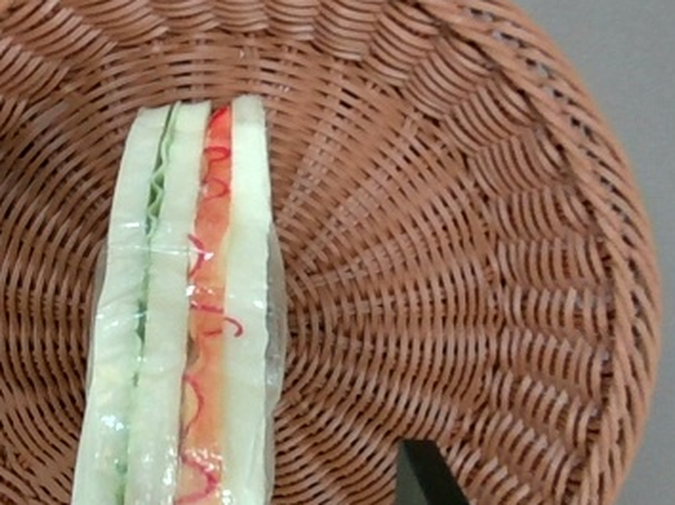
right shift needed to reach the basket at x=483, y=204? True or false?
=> True
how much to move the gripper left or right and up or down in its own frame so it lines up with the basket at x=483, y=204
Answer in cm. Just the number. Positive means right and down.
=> [10.8, -3.5]
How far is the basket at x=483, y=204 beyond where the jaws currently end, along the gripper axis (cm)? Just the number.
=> 13.1
